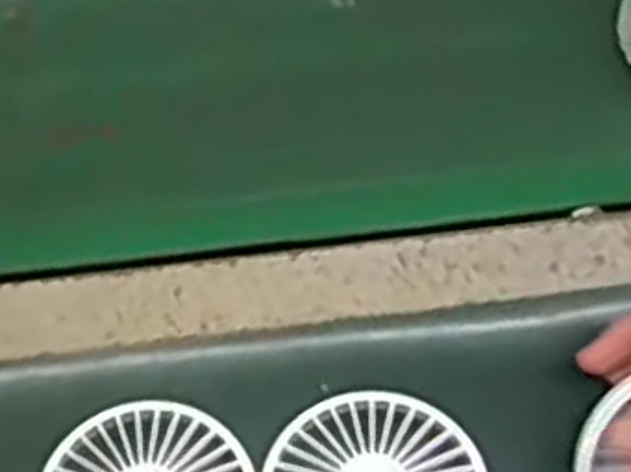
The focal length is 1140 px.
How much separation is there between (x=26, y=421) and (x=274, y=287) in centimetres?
12.5

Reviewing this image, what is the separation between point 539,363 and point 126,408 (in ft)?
0.576

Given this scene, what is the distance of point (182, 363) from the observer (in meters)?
0.500

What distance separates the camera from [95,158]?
22.12 inches

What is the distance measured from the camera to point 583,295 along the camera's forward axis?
518 millimetres

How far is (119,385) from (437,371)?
5.40 inches

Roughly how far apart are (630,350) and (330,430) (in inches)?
4.93

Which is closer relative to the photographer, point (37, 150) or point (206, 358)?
point (206, 358)

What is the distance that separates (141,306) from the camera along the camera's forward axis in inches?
20.18

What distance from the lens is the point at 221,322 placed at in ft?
1.679

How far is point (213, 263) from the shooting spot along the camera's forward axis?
0.521 metres

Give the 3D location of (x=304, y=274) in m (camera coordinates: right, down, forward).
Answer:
(-0.005, 0.018, 0.525)

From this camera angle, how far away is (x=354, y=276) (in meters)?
0.526

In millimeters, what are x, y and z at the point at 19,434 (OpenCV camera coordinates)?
(-125, 84, 475)

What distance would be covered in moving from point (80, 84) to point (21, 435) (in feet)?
0.642

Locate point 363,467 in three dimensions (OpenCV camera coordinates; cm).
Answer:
(1.8, 9.2, 46.4)

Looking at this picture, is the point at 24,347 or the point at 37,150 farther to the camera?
the point at 37,150

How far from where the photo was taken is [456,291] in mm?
525

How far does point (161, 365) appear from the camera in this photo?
49.9 centimetres

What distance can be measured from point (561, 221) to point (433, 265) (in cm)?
6.8

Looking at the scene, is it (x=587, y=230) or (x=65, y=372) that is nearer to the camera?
(x=65, y=372)
